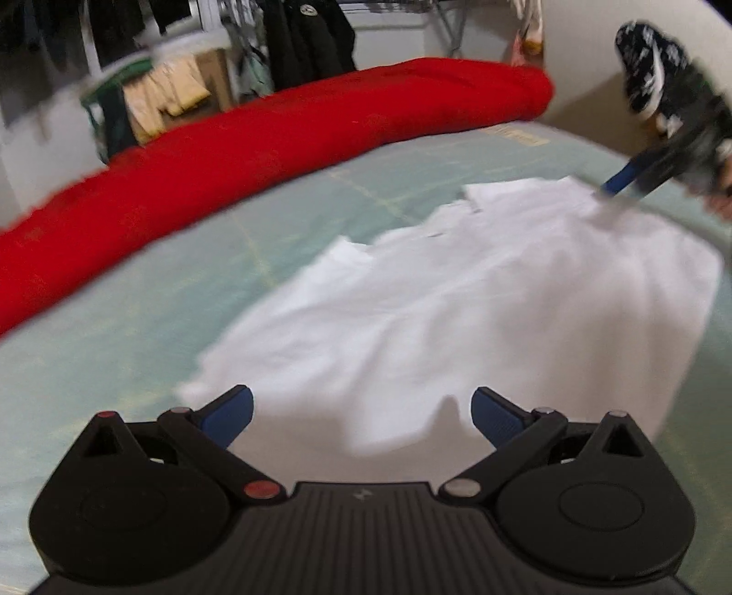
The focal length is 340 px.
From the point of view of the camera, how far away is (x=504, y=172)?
428 millimetres

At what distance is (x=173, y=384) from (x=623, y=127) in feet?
6.03

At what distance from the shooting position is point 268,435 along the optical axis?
17.9 cm

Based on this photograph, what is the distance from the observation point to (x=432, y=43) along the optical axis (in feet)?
6.32

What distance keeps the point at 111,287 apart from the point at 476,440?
17.60 inches

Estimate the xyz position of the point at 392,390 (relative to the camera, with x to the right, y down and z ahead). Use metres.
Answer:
(0.017, 0.045, 0.193)

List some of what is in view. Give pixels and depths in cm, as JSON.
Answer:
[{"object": "white shirt", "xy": [481, 311], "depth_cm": 22.8}, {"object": "bed", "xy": [151, 330], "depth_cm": 28.1}]

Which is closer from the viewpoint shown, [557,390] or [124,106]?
[557,390]

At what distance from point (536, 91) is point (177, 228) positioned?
830mm

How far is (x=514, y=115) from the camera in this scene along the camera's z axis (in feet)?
2.09

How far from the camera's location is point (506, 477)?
0.208ft

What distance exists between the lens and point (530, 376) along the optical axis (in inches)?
7.26

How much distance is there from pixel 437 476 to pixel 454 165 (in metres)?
0.44

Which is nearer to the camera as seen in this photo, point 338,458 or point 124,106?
point 338,458

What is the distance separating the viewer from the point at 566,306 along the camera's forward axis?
0.714ft

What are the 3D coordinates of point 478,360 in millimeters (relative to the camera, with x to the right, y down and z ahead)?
(71, 30, 199)

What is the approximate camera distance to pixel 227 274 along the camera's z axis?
0.33 meters

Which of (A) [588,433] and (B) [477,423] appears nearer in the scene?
(A) [588,433]
